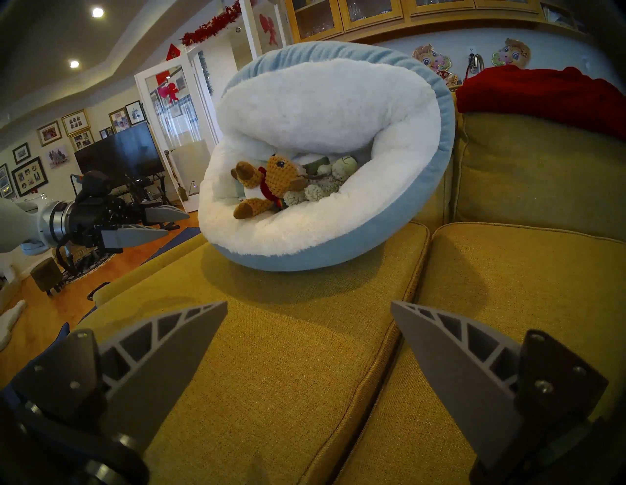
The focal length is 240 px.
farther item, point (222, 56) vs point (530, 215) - Point (222, 56).
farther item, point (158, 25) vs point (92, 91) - Point (92, 91).
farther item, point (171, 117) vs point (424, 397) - Point (171, 117).
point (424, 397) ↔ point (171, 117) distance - 401 cm.
